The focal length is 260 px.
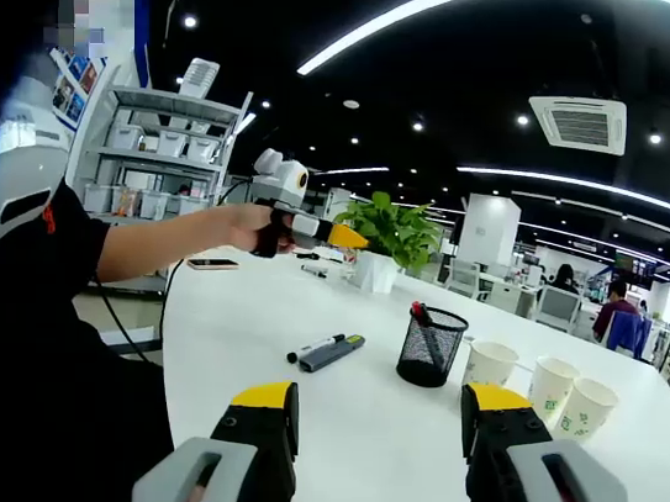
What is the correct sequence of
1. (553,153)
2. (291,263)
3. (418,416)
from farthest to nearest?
(553,153) > (291,263) > (418,416)

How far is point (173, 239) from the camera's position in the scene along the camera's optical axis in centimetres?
33.6

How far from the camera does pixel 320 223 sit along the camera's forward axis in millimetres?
339

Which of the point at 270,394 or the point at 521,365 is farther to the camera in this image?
the point at 521,365

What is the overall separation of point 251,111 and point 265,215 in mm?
4653

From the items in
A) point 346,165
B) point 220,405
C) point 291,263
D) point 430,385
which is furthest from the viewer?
point 346,165

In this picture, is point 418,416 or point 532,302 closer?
point 418,416

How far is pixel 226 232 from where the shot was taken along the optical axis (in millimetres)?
361

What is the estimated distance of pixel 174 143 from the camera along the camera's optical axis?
1902 mm

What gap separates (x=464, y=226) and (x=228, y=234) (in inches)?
205.59

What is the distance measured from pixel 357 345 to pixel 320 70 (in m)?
3.316

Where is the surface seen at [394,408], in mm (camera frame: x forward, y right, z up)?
(254, 64, -182)

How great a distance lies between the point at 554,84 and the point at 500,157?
6.850 feet

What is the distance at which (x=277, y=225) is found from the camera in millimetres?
358

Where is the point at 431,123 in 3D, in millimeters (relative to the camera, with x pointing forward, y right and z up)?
(3250, 1319, 1867)

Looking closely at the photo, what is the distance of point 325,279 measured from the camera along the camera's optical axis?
2.992ft

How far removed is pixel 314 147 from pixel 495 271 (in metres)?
4.477

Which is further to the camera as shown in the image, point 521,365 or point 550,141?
point 550,141

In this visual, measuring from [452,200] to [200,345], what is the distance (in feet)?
18.017

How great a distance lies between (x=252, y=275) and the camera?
2.442 ft

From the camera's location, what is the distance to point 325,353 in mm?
348

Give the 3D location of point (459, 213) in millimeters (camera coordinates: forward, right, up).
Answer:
(4907, 2549, 803)

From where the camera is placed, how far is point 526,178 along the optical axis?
3726 mm
